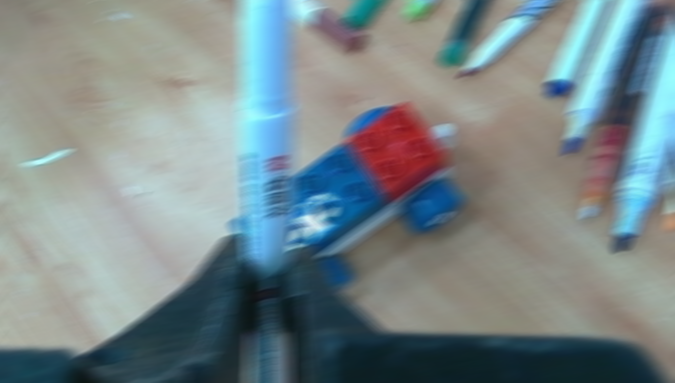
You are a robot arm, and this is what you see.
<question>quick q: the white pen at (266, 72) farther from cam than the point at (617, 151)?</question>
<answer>no</answer>
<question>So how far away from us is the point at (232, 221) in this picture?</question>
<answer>30.9 cm from the camera.</answer>
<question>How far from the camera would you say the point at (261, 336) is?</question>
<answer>12.8 cm.</answer>
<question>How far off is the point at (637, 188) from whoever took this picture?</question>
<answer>Somewhere near 25.1 cm.</answer>
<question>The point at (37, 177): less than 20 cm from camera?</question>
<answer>no</answer>
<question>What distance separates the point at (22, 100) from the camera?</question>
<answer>37.1 cm, roughly.</answer>
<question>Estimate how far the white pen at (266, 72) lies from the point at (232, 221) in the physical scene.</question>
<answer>Around 22.4 cm.</answer>
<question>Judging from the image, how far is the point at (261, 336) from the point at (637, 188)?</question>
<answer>I get 19.4 cm.</answer>
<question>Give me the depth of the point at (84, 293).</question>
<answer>I'd say 32.0 cm.</answer>
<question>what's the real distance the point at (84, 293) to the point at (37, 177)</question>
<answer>It's about 8.9 cm.</answer>
